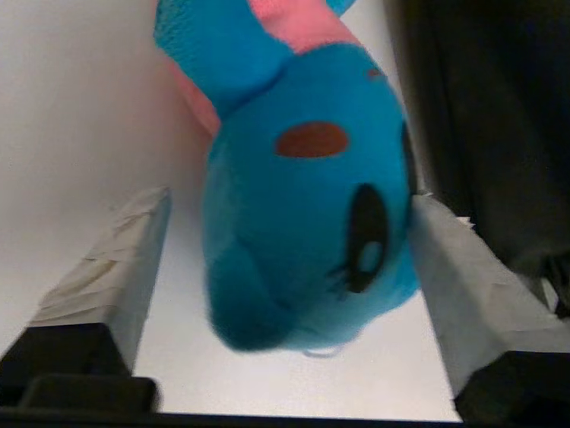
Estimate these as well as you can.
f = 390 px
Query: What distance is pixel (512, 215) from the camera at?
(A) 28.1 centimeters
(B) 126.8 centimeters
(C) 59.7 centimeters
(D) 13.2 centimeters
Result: (A)
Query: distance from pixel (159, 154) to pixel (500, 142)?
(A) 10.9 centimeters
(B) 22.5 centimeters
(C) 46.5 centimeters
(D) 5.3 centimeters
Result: (B)
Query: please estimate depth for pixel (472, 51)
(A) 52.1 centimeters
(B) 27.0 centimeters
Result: (B)
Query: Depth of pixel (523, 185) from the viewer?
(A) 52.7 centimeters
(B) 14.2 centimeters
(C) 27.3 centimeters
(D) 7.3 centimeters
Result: (C)
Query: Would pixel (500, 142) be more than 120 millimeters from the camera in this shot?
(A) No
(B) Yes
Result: (B)
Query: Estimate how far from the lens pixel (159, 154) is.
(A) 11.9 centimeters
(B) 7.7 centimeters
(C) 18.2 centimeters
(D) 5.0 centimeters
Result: (C)
